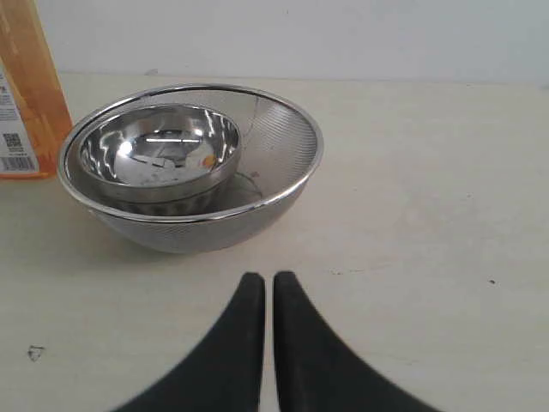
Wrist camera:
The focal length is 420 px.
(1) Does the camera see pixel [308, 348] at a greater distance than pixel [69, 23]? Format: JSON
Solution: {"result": false}
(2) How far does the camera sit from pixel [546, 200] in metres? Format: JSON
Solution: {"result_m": 0.423}
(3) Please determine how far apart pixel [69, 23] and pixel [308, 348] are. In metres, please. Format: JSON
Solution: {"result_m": 0.695}
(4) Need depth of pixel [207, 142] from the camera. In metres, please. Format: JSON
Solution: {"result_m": 0.401}
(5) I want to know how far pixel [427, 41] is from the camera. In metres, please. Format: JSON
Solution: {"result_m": 0.619}
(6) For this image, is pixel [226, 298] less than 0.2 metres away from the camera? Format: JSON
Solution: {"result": false}
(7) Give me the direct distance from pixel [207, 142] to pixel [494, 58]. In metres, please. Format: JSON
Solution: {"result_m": 0.473}
